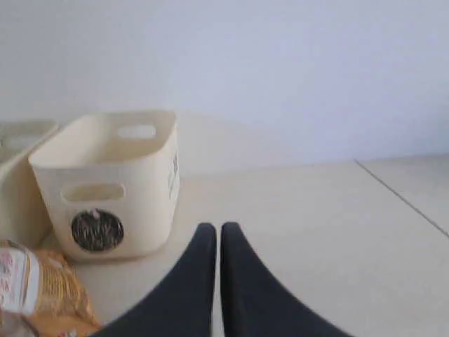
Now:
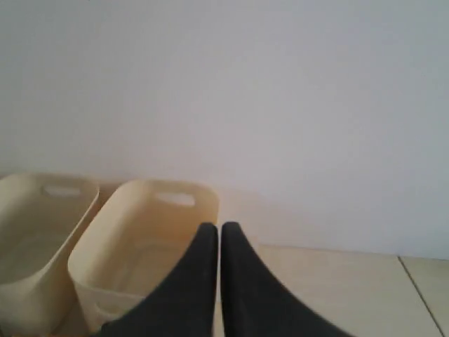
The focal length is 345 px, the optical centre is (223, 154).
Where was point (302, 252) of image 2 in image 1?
[267, 173]
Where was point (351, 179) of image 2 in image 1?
[295, 83]
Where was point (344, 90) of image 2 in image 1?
out of view
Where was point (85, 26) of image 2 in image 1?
out of view
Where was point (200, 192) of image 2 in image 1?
[158, 118]
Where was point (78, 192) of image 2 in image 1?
[37, 137]
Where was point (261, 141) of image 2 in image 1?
[206, 55]
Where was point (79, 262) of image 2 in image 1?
[40, 164]
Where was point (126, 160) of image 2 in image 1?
[81, 95]
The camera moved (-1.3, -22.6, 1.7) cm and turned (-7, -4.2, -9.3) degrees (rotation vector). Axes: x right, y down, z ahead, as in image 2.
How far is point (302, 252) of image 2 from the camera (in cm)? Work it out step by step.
Match in image 1: (267, 173)
Lens distortion: small
With the camera's turn undone = (267, 173) rotated by (7, 4.2, 9.3) degrees = (293, 140)
Shift in y = 140 - 252 = -112 px
Pixels from centre = 140 - 154 = -14 px
Depth = (focal length * move down - pixels from centre * move ahead) / shift = (345 * (-22.6) - (-14) * 1.7) / (-112) = (-7797 - (-23.8)) / (-112) = -7773.2 / (-112) = 69.4 cm
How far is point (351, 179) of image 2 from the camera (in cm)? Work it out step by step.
Match in image 1: (295, 83)
Lens distortion: small
With the camera's turn undone = (295, 83) rotated by (7, 4.2, 9.3) degrees = (339, 52)
Shift in y = 52 - 179 = -127 px
Pixels from centre = 52 - 154 = -102 px
Depth = (focal length * move down - pixels from centre * move ahead) / shift = (345 * (-22.6) - (-102) * 1.7) / (-127) = (-7797 - (-173.4)) / (-127) = -7623.6 / (-127) = 60.0 cm
